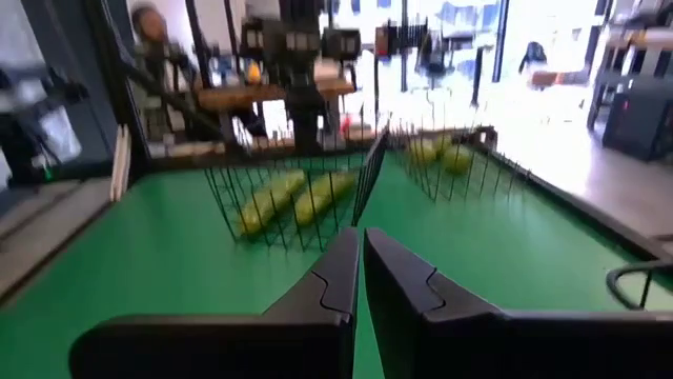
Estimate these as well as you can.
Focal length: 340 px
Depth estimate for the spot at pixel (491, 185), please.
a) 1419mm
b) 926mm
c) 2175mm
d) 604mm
d) 604mm
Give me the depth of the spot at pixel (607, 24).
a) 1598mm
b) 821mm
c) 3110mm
c) 3110mm
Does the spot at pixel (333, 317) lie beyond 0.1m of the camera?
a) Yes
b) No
b) No
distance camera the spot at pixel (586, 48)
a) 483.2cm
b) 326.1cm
b) 326.1cm
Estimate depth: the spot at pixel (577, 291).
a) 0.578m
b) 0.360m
b) 0.360m
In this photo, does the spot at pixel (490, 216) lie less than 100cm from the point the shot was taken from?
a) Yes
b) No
a) Yes
